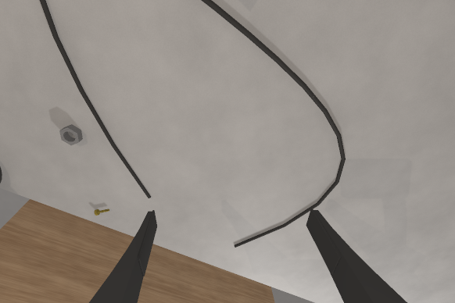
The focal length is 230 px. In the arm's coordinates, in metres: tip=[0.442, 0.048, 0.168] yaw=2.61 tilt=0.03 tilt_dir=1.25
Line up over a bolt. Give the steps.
Bolt: pixel (98, 212)
Spot straight below the gripper: (223, 151)
Offset right in the picture ≈ -0.148 m
Offset up in the picture ≈ -0.078 m
Picture right, in the arm's axes = (cos(yaw), sin(yaw)) = (cos(2.61), sin(2.61)) = (-0.862, 0.507)
Picture up, in the arm's axes = (-sin(yaw), cos(yaw)) = (-0.507, -0.862)
Move = offset right × picture right + offset up × picture up = -0.148 × (-0.862, 0.507) + (-0.078) × (-0.507, -0.862) = (0.167, -0.008) m
New position = tip + move = (0.442, 0.048) + (0.167, -0.008) = (0.609, 0.040) m
Distance to move = √(0.167² + (-0.008)²) = 0.167 m
Lined up to begin with (within 0.02 m)? 0.167 ≥ 0.02, so no
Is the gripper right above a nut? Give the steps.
Nut: pixel (68, 137)
Spot straight below the gripper: (223, 151)
Offset right in the picture ≈ -0.151 m
Offset up in the picture ≈ 0.018 m
Picture right, in the arm's axes = (cos(yaw), sin(yaw)) = (cos(2.61), sin(2.61)) = (-0.862, 0.507)
Picture up, in the arm's axes = (-sin(yaw), cos(yaw)) = (-0.507, -0.862)
Move = offset right × picture right + offset up × picture up = -0.151 × (-0.862, 0.507) + 0.018 × (-0.507, -0.862) = (0.121, -0.092) m
New position = tip + move = (0.442, 0.048) + (0.121, -0.092) = (0.563, -0.044) m
Distance to move = √(0.121² + (-0.092)²) = 0.152 m
Lined up (within 0.02 m)? 0.152 ≥ 0.02, so no
